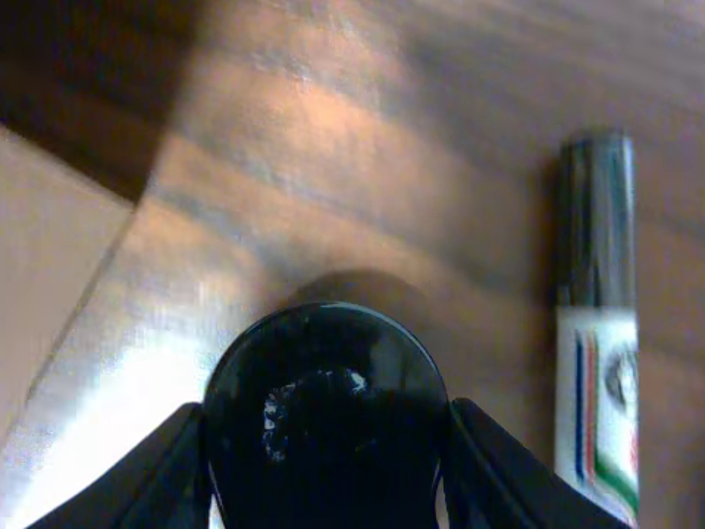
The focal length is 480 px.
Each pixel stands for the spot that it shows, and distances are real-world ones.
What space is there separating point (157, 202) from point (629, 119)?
0.112m

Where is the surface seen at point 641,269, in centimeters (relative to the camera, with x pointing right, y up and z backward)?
(6.8, -0.1, -11.5)

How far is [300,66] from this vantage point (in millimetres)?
109

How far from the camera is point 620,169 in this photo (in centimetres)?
10.1

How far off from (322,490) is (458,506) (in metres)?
0.025

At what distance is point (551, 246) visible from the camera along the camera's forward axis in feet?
0.370

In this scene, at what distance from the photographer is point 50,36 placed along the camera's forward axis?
0.103 metres

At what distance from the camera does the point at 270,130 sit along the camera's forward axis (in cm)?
10.7

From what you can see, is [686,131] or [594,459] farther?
[686,131]

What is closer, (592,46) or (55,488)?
(55,488)

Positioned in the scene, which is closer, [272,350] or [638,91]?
[272,350]

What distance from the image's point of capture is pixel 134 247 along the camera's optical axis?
10.2cm

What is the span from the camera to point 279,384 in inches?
3.31

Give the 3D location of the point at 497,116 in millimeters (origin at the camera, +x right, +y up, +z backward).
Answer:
(34, 35, -113)

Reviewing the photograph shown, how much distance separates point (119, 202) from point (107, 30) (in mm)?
40

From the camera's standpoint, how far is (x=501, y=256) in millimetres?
111

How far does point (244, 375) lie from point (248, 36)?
0.076m
